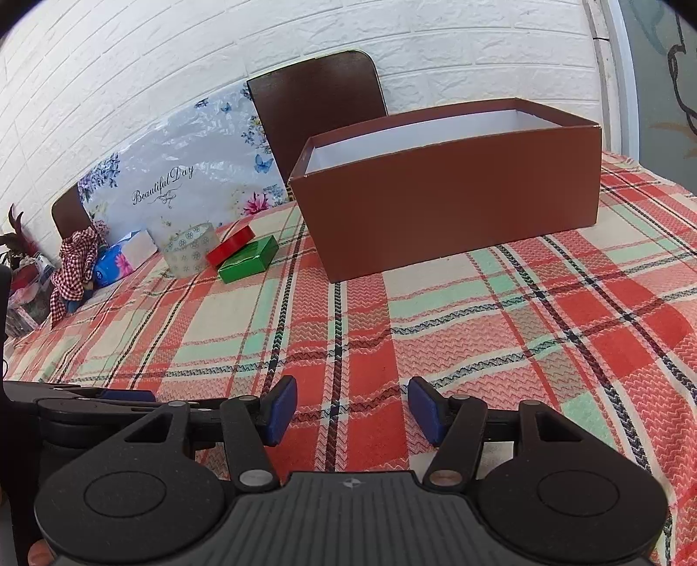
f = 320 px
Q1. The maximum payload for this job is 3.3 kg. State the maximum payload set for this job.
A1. 3.3 kg

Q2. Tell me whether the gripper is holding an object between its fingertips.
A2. No, there is nothing between the gripper's fingertips.

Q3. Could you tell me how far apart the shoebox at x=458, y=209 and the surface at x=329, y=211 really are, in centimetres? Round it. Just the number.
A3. 10

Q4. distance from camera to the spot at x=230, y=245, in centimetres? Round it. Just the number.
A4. 37

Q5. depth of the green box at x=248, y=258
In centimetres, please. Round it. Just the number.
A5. 34

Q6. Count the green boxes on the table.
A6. There is one green box on the table.

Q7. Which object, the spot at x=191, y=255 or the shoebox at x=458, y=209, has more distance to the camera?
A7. spot at x=191, y=255

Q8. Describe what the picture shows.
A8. A black gripper faces a table with a red plaid cloth, on which sit a large open brown box, a few small items and a floral bag, with a white brick wall behind.

